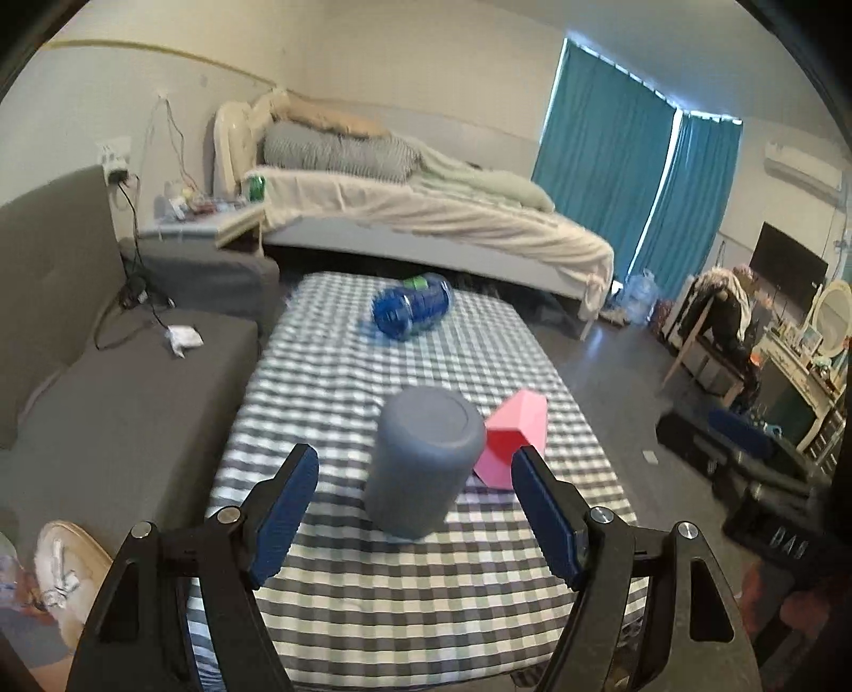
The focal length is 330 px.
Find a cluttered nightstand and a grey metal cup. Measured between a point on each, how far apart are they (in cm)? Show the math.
Cluttered nightstand: pixel (235, 227), depth ≈ 97.6 cm
Grey metal cup: pixel (430, 436), depth ≈ 17.8 cm
Difference in the image plane ≈ 84.3 cm
Depth difference = 97.6 − 17.8 = 79.8 cm
Total distance = √(difference in the image plane² + depth difference²) = √(84.3² + 79.8²) = 116.1 cm
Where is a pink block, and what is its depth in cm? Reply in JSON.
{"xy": [519, 423], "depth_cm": 25.0}
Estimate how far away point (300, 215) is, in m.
1.317
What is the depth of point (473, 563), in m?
0.209
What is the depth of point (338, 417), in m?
0.304
